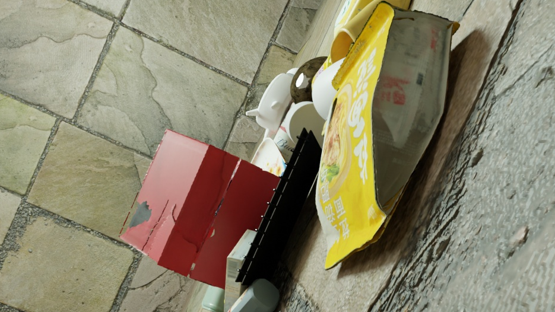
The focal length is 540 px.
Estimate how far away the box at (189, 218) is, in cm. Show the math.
Edges: (222, 150), (169, 269)
Real size ≈ 21.7 cm
Apparent size = √((222 - 169)² + (269 - 150)²) = 130 px
Depth = focal length × real size / apparent size = 540 × 21.7 / 130 = 90.1 cm
